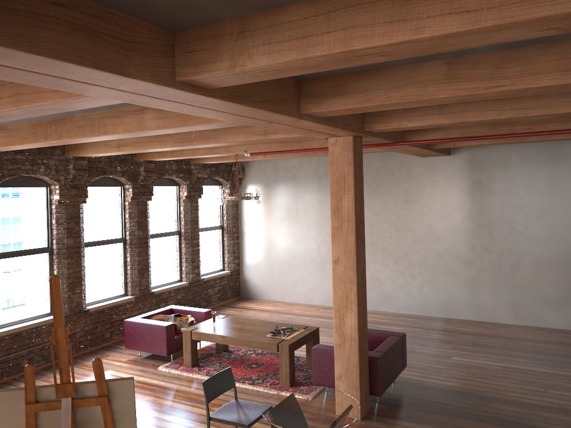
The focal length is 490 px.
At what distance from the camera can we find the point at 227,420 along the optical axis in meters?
3.88

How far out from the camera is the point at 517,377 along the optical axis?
6.42 meters

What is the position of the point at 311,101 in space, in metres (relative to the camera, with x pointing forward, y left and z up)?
(3.92, -0.21, 0.71)

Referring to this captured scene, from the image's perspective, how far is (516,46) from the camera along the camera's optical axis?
3164 millimetres

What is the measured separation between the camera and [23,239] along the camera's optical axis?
7276 millimetres

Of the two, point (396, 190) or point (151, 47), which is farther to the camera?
point (396, 190)

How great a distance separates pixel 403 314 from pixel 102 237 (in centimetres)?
587

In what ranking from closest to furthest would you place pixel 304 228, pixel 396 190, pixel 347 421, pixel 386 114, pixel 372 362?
pixel 347 421, pixel 386 114, pixel 372 362, pixel 396 190, pixel 304 228

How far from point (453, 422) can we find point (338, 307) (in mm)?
1694

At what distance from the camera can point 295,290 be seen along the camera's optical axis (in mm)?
11013

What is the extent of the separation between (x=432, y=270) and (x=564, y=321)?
7.59 feet

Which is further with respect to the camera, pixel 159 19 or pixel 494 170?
pixel 494 170

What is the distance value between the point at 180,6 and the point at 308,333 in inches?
209

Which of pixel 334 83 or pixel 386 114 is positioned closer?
pixel 334 83

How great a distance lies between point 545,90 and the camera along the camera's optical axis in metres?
3.28

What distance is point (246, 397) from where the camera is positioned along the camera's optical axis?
6034 mm

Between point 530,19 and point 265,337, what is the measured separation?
5.53 m

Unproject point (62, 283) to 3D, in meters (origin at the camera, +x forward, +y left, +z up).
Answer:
(7.63, 3.45, -1.43)

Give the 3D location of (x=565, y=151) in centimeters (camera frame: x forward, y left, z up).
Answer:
(842, -476, 68)

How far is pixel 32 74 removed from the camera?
91.1 inches

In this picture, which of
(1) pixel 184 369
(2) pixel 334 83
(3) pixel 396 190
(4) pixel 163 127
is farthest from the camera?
(3) pixel 396 190

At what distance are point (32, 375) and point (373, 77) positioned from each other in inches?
113

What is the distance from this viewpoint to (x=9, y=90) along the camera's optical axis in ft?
11.3
